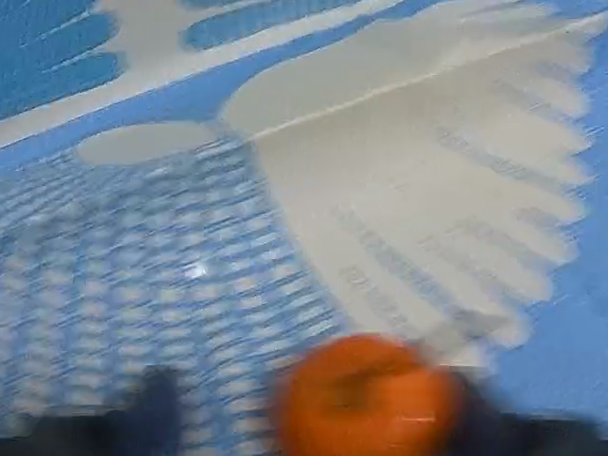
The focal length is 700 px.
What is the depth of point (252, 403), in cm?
16.0
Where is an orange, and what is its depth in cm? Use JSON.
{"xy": [363, 413], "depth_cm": 13.5}
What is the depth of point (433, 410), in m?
0.135
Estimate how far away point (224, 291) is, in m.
0.175
